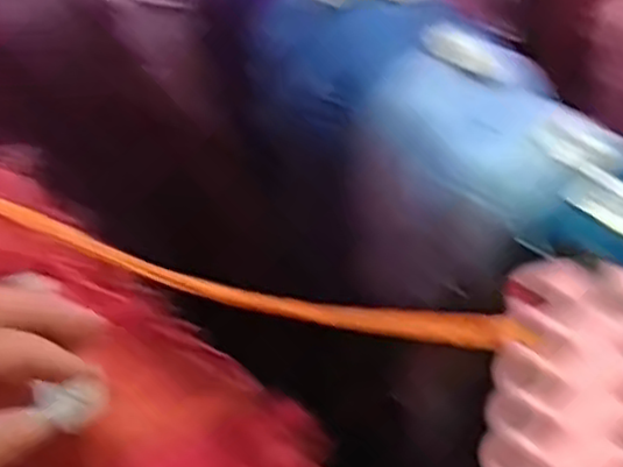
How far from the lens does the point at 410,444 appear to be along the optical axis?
491 mm

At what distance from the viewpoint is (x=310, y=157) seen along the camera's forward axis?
16.24 inches

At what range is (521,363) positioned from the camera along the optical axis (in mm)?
289

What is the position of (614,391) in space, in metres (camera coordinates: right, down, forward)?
(0.108, 0.056, 0.282)

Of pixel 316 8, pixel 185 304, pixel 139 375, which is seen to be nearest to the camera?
pixel 139 375

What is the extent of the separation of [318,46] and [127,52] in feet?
0.412

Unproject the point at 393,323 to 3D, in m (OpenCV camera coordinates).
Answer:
(0.034, 0.038, 0.335)

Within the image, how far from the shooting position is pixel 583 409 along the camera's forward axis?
282 mm

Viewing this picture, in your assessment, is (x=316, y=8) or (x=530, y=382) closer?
(x=530, y=382)

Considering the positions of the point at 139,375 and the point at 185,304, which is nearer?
the point at 139,375

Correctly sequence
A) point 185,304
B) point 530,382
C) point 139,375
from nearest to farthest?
point 530,382
point 139,375
point 185,304

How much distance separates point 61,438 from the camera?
32.3 cm

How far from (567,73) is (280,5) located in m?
0.183

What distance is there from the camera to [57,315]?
0.901 ft

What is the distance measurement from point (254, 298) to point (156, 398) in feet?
0.210

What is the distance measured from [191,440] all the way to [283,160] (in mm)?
160

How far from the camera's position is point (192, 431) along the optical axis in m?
0.340

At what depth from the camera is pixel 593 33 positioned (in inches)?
18.97

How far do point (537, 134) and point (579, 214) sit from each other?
4.1cm

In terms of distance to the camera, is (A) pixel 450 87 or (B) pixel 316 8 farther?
(B) pixel 316 8

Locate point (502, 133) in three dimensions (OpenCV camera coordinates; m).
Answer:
(0.080, -0.041, 0.350)

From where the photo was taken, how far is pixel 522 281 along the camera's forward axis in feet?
0.996

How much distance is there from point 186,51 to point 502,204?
216 mm
